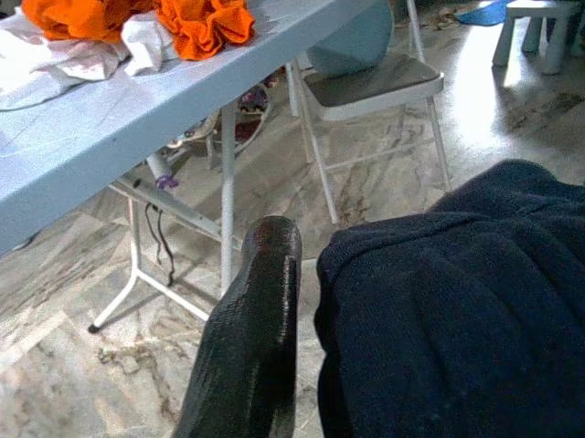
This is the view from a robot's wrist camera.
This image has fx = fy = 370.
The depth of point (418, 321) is 7 cm.
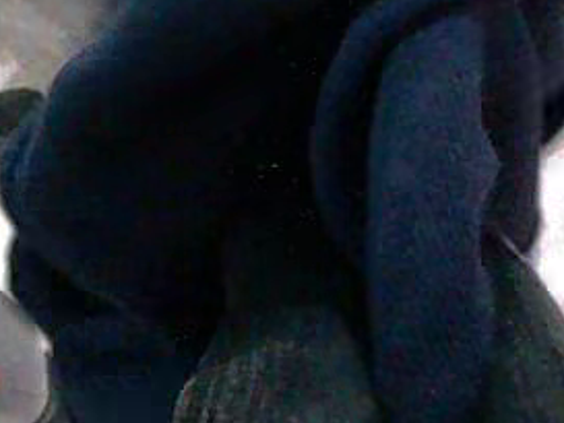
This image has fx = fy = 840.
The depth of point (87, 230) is 9 cm.
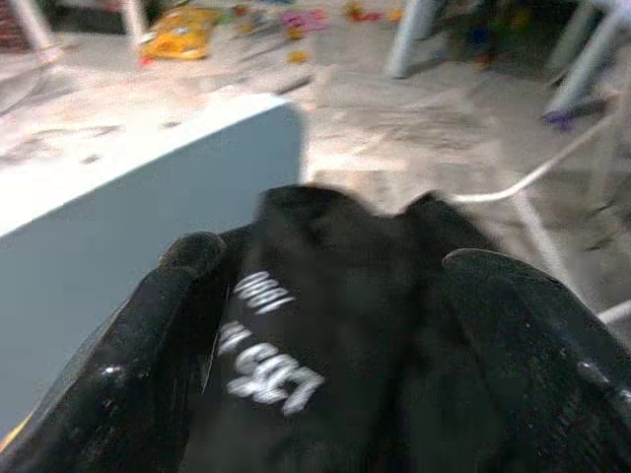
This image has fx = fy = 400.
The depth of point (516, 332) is 7 cm.
